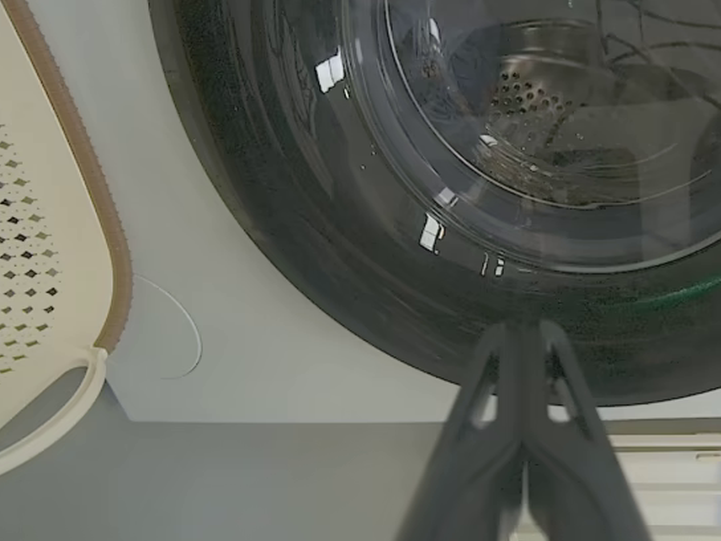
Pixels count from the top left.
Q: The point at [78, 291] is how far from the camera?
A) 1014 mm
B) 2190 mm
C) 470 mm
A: C) 470 mm
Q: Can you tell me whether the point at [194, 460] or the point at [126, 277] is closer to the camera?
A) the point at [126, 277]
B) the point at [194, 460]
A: A) the point at [126, 277]
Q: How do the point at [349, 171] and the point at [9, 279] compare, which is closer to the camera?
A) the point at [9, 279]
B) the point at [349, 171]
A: B) the point at [349, 171]
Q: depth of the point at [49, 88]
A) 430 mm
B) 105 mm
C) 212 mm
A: A) 430 mm
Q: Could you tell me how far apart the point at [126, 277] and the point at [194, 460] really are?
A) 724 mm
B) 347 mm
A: B) 347 mm
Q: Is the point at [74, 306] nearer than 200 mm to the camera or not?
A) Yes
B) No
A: B) No
